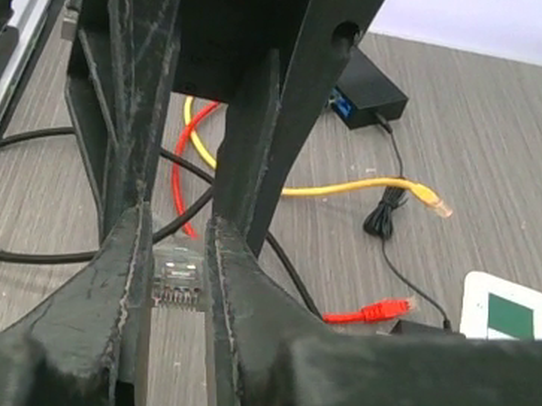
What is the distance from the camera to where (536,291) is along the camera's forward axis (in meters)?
0.57

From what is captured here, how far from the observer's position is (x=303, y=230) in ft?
1.82

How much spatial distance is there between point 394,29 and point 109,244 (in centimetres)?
82.0

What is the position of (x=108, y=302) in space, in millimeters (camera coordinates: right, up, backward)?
(-23, -14, -89)

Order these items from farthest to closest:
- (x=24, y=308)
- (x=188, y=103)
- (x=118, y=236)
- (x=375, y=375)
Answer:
1. (x=188, y=103)
2. (x=24, y=308)
3. (x=118, y=236)
4. (x=375, y=375)

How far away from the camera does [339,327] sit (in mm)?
494

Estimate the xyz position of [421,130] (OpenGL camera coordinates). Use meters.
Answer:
(0.153, 0.076, -0.684)

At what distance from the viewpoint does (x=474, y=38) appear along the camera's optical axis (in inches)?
34.92

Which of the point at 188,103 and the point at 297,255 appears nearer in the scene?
the point at 297,255

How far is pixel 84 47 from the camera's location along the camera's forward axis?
0.624ft

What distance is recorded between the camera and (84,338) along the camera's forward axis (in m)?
0.08

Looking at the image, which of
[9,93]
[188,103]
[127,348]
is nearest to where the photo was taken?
[127,348]

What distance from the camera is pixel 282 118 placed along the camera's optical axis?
170 mm

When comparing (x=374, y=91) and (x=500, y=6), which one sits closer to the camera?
(x=374, y=91)

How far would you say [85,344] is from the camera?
7.4cm

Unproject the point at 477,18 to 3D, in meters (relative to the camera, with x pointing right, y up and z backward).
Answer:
(0.268, 0.243, -0.866)

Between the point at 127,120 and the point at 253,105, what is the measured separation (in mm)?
40

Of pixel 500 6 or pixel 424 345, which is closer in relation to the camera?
pixel 424 345

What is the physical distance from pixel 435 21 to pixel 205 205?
1.676 ft

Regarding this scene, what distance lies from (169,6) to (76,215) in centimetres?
38.0

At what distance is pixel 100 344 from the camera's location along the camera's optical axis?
7.4 cm

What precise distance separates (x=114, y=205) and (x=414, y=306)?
0.39 m

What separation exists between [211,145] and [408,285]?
0.688 ft
